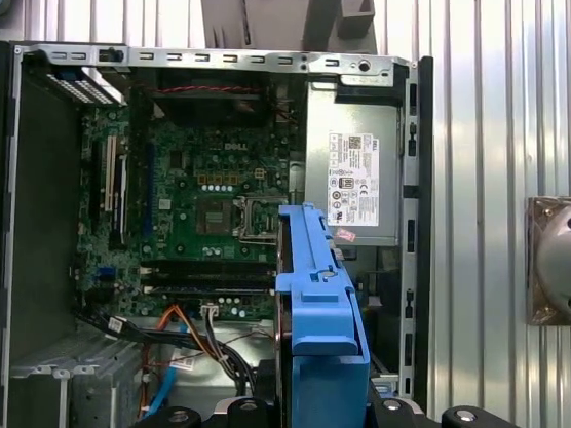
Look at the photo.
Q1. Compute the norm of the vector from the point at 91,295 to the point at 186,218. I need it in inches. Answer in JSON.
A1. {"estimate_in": 5.2}

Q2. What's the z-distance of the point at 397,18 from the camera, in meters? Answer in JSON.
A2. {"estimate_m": 0.515}

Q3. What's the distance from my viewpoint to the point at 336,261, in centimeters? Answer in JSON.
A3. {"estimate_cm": 13.8}

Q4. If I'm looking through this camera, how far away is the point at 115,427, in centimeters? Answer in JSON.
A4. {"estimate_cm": 33.6}

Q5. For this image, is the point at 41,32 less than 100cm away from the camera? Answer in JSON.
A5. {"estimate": true}

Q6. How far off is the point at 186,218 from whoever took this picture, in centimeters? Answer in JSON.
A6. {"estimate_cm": 47.5}

